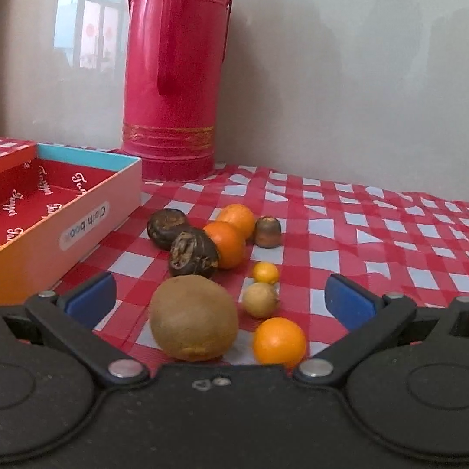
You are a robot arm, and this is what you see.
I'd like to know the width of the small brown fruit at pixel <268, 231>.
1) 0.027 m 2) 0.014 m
1) 0.027 m
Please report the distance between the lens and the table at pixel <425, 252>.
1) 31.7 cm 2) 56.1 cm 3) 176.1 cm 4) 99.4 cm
1) 31.7 cm
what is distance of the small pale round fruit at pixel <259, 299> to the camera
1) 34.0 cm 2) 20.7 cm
2) 20.7 cm
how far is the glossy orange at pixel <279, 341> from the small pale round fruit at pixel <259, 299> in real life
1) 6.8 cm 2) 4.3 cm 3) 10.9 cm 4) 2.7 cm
2) 4.3 cm
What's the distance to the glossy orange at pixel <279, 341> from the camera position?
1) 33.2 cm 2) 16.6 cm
2) 16.6 cm
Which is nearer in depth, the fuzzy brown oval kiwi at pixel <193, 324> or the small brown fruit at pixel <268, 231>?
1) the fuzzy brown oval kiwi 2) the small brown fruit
1) the fuzzy brown oval kiwi
